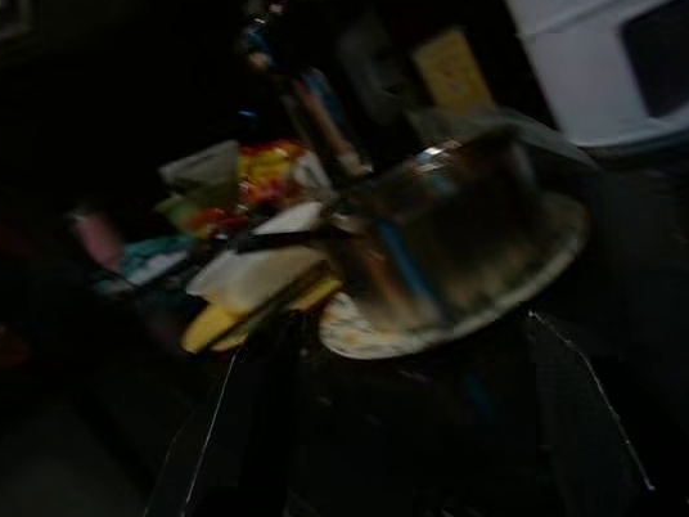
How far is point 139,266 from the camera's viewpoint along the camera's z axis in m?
1.072

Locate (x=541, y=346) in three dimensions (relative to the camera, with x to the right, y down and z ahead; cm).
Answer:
(3.8, 1.7, 9.9)

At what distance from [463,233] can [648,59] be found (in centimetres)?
20.9

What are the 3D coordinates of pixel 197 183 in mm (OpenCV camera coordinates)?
(-319, -165, 1146)

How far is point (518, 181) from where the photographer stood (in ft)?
0.987

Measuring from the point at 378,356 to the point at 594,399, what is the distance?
23.3 centimetres

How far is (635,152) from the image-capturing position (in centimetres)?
38.1

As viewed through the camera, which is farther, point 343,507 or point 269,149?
point 269,149

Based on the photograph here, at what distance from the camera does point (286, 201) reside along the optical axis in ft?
3.029

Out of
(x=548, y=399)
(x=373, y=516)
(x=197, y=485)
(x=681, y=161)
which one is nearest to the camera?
(x=197, y=485)

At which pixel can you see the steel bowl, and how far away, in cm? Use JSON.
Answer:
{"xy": [444, 241], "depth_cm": 28.8}

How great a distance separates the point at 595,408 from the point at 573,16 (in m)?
0.371

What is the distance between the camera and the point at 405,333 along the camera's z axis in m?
0.314

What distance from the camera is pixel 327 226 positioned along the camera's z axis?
32.4cm

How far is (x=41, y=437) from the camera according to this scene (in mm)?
896

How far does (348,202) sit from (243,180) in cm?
67.3

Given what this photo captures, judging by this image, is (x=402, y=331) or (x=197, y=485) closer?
(x=197, y=485)

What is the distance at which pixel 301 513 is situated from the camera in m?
0.225
